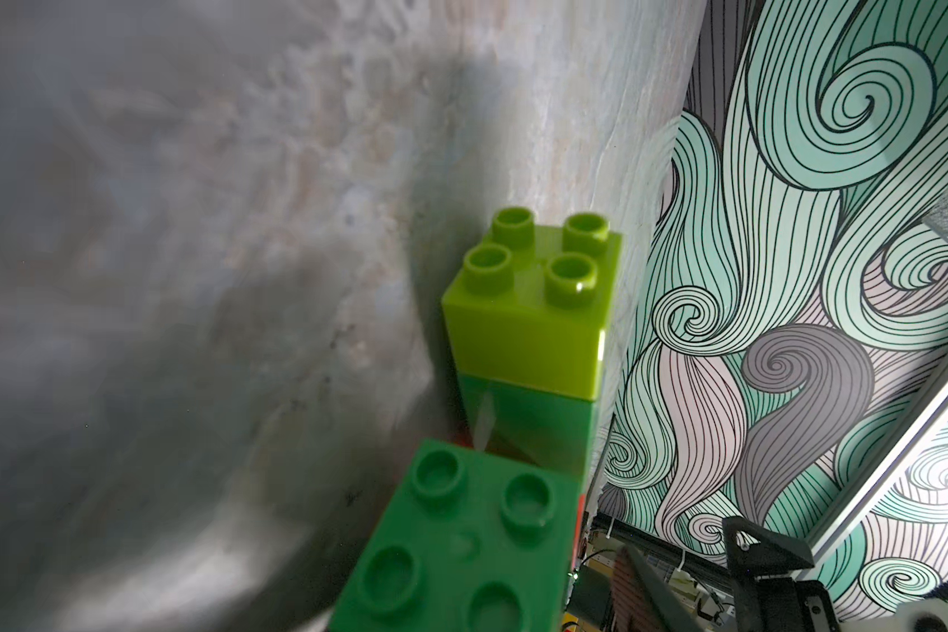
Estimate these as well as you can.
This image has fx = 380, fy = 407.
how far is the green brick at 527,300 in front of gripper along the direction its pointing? 7mm.
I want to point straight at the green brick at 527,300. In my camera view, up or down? Up.
